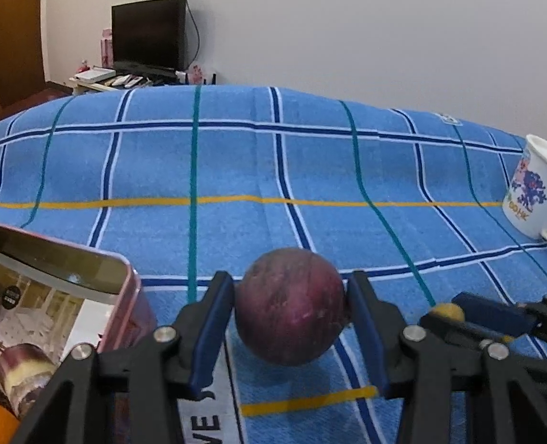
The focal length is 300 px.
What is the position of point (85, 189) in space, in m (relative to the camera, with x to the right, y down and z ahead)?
(-0.165, -0.025, 0.217)

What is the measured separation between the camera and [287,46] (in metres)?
1.197

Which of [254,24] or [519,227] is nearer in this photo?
[519,227]

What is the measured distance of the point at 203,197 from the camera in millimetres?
233

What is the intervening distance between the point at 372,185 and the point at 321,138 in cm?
6.8

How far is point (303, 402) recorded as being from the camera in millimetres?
124

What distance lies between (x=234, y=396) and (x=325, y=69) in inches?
52.23

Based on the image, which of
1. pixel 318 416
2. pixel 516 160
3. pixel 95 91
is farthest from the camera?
pixel 95 91

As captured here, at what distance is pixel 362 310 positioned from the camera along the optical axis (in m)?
0.093

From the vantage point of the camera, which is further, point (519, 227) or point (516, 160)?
point (516, 160)

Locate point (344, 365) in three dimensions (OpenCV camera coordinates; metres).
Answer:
(0.037, 0.078, 0.142)

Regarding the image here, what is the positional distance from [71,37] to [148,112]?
3.282 metres

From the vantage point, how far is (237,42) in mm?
1312

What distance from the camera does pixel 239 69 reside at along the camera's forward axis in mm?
1395

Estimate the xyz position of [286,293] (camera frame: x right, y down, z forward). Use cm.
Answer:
(0.4, 2.6, 10.3)

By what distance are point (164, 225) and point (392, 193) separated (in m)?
0.213

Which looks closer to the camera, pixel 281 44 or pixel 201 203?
pixel 201 203

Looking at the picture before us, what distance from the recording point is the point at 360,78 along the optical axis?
1.115 meters

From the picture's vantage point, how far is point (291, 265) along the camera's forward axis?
0.362 ft

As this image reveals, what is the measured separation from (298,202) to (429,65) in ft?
3.594

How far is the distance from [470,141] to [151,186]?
36.7 cm

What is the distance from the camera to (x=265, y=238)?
0.210m

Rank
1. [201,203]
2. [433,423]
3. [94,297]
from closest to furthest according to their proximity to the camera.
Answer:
[433,423]
[94,297]
[201,203]
